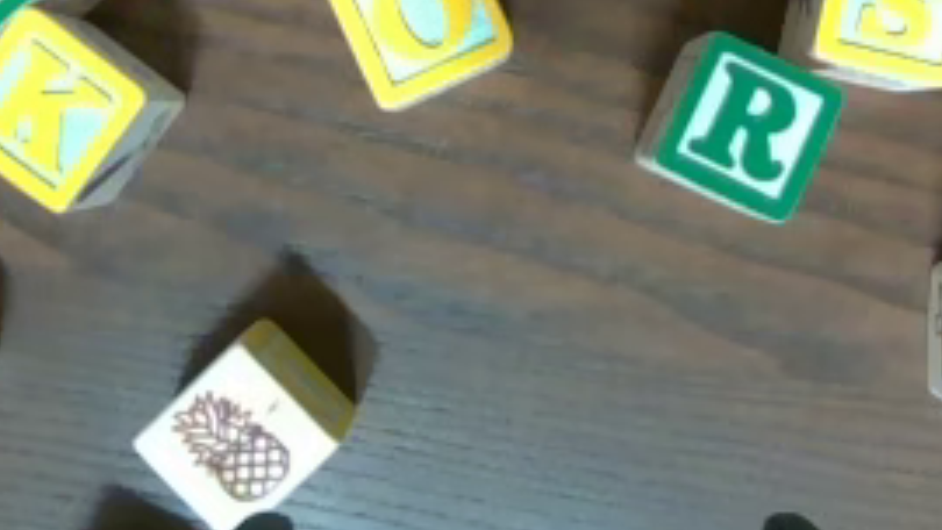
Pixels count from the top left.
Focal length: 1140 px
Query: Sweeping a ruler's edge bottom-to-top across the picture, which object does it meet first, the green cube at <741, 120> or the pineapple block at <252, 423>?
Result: the pineapple block
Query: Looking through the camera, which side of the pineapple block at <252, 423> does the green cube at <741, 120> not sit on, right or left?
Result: left
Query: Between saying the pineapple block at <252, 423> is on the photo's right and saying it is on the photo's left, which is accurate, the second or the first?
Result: the second
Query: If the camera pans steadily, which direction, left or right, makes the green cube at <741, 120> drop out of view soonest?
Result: left
